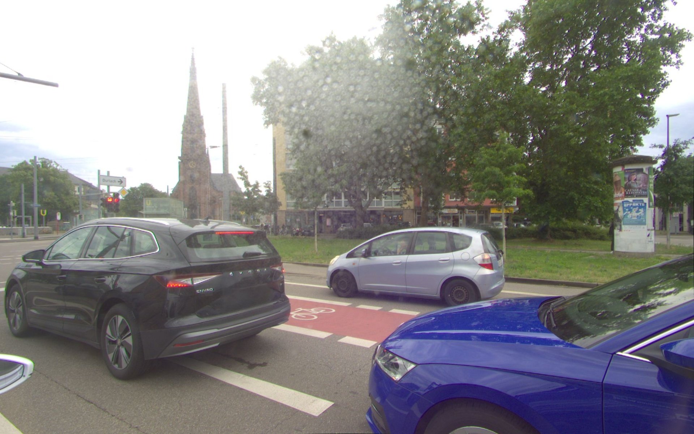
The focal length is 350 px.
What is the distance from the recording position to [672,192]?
18869 mm

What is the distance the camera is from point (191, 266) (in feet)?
11.2

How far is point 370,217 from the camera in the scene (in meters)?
51.3

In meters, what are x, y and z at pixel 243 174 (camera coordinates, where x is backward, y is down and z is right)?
(-28.30, -3.73, -8.27)

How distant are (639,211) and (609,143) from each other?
33.4ft

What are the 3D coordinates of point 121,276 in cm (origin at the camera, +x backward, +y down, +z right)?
(-363, 52, -231)

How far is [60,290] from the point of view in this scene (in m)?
4.29

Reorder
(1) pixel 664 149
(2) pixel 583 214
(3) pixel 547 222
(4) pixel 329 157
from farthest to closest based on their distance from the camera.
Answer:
1. (4) pixel 329 157
2. (3) pixel 547 222
3. (2) pixel 583 214
4. (1) pixel 664 149

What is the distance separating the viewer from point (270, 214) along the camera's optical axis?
3755 centimetres

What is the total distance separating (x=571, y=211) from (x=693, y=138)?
6.92m

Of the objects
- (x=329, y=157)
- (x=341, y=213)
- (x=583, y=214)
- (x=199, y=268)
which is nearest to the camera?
(x=199, y=268)

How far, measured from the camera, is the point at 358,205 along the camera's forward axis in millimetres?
37068

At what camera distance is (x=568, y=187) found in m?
23.9

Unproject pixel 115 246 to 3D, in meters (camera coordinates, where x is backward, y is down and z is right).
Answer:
(-3.90, 0.24, -2.55)

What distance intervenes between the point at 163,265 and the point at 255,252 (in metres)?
0.95

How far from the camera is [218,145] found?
75.7ft

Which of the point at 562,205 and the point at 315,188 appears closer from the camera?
the point at 315,188

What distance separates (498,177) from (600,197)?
1404 centimetres

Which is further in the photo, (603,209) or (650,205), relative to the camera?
(603,209)

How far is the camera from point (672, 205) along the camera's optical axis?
64.1 feet

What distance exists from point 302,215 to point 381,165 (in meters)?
23.6

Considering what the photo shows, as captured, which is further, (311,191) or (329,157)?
(329,157)

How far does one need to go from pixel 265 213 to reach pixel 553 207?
26186 millimetres
